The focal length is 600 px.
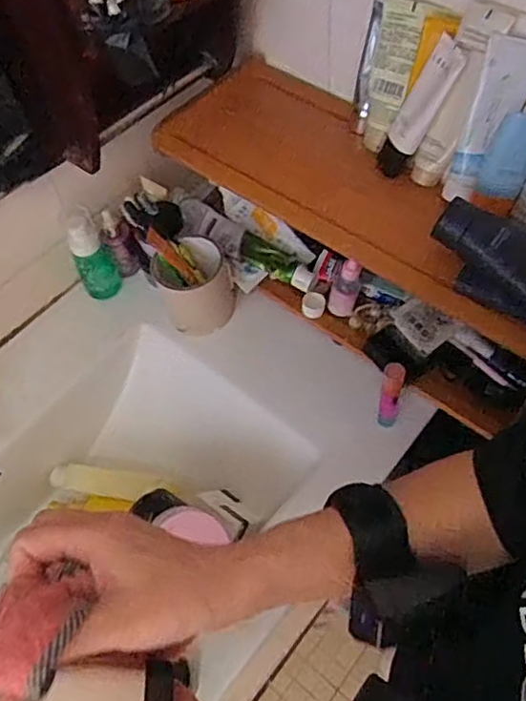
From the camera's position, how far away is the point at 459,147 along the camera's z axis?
1.794 feet

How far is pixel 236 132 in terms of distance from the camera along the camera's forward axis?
662 millimetres

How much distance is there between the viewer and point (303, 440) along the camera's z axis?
661mm

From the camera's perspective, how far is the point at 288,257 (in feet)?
2.389

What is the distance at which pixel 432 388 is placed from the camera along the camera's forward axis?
0.650 metres

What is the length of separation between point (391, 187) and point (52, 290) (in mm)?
432

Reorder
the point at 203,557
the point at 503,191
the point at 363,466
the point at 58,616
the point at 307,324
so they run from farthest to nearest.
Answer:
the point at 307,324, the point at 363,466, the point at 503,191, the point at 203,557, the point at 58,616

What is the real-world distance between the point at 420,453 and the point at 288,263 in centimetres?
26.7

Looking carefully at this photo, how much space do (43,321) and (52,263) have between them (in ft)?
0.238

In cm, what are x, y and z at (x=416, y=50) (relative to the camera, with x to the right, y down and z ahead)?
(14.8, -28.9, 56.0)

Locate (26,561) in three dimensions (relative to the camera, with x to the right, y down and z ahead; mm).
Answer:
(-130, 115, 337)

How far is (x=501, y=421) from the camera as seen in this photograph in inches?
24.85

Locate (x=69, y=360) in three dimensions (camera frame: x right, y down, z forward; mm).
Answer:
(-236, 12, 736)

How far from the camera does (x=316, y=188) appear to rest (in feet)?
1.976

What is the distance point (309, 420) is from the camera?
2.186 ft

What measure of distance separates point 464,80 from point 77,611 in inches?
20.03

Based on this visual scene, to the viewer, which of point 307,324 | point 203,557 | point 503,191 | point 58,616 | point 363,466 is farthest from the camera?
point 307,324

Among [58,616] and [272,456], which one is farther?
[272,456]

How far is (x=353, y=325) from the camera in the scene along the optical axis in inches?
27.52

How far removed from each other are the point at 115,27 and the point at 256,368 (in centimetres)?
38.5

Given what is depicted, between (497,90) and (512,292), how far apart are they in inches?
7.25

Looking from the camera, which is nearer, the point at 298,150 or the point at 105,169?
the point at 298,150

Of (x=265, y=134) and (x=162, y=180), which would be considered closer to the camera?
(x=265, y=134)
